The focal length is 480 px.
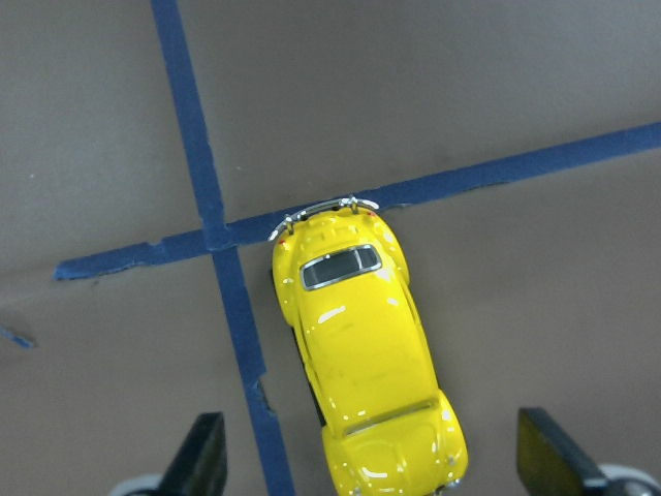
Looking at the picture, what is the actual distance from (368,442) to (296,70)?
14.0 cm

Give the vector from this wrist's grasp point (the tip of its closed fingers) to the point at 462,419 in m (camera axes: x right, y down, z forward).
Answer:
(0.038, 0.009, 0.026)

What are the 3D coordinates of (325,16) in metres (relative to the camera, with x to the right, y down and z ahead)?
(-0.003, -0.093, 0.191)

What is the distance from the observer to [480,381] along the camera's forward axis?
186mm

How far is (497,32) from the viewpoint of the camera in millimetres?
192

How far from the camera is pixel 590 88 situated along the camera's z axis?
0.191 metres

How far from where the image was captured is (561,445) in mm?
121

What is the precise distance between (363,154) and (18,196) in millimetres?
136

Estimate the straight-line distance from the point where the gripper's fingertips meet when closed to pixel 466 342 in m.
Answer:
0.053

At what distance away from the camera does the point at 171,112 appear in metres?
0.189

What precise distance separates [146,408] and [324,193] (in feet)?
0.354

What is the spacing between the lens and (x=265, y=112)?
19.0 cm

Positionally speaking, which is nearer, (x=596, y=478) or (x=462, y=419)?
(x=596, y=478)

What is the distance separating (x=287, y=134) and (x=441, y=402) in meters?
0.114

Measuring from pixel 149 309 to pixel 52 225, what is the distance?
0.050 metres

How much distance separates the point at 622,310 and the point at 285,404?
0.448 feet

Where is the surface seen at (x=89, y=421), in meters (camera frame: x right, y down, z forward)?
(-0.094, 0.067, 0.184)

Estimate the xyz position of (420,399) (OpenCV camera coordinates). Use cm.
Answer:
(2.8, 4.8, 15.1)

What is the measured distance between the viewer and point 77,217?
187 mm

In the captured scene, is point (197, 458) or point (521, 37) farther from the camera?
point (521, 37)

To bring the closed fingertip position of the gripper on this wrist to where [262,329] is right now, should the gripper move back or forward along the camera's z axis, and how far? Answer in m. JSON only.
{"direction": "forward", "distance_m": 0.026}

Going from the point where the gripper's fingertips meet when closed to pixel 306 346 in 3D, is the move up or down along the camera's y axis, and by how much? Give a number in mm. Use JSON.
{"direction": "up", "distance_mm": 25}

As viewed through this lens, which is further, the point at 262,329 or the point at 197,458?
the point at 262,329

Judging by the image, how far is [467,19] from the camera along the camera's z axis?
0.192 meters

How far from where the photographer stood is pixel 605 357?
0.187 meters
